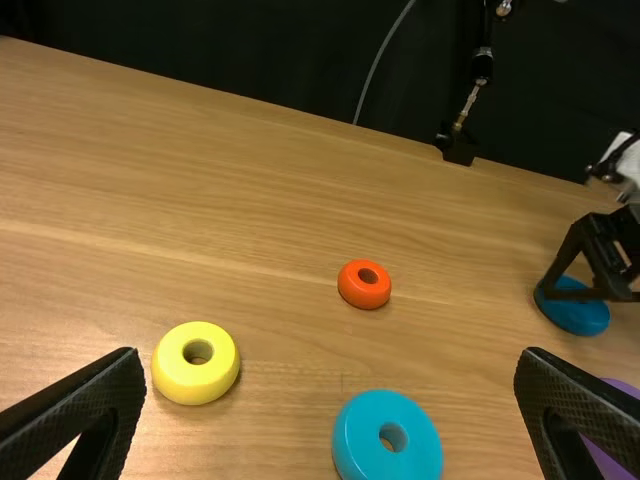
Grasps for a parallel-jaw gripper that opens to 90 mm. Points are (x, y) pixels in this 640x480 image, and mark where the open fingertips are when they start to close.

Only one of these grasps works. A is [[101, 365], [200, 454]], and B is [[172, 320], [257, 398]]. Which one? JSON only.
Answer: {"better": "B", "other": "slips"}

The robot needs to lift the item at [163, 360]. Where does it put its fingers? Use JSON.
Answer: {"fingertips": [[132, 370], [255, 372]]}

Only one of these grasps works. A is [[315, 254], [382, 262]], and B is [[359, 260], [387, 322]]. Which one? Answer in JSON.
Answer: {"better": "B", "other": "misses"}

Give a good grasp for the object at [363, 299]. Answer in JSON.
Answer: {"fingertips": [[326, 272], [399, 307]]}

